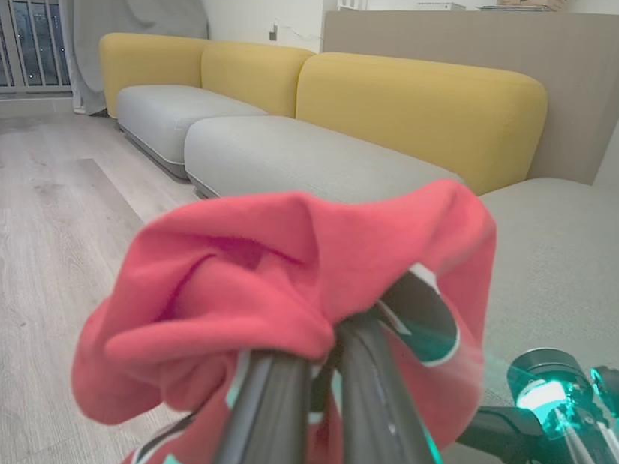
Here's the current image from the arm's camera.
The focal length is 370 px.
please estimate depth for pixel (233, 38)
Close to 2884 millimeters.

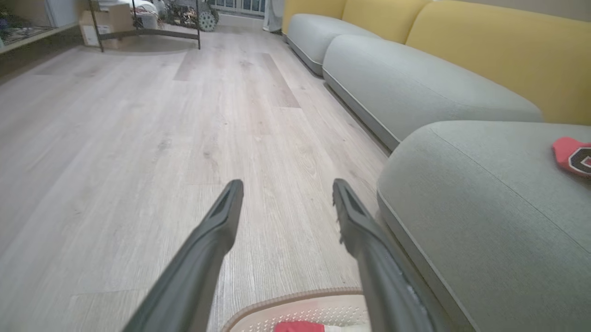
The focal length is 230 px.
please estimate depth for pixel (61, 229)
Close to 535 millimeters.

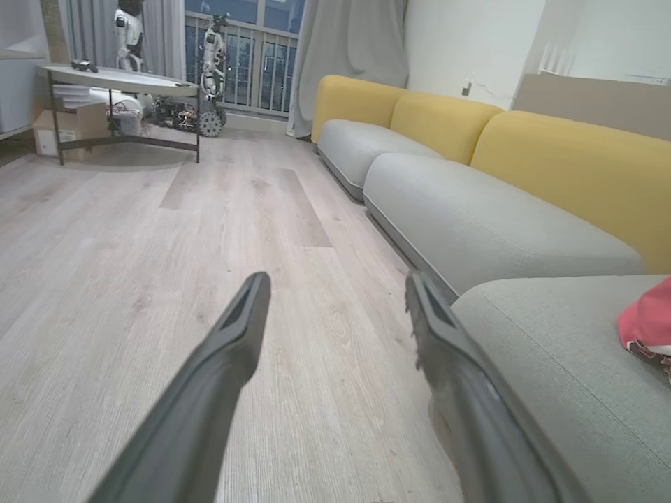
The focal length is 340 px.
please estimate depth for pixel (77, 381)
Close to 720 millimeters.

